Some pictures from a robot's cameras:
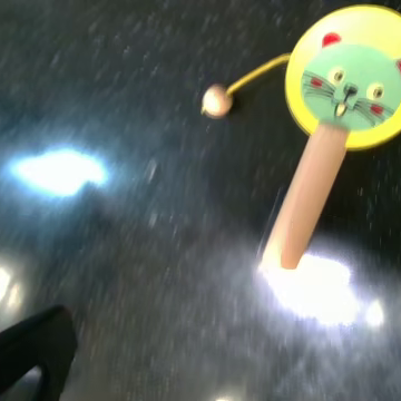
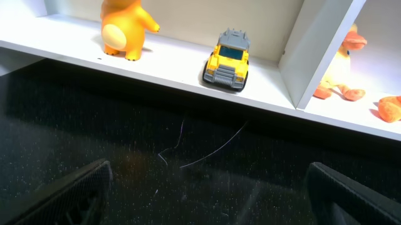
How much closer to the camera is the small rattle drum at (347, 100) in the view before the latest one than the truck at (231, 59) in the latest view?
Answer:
14.6 centimeters
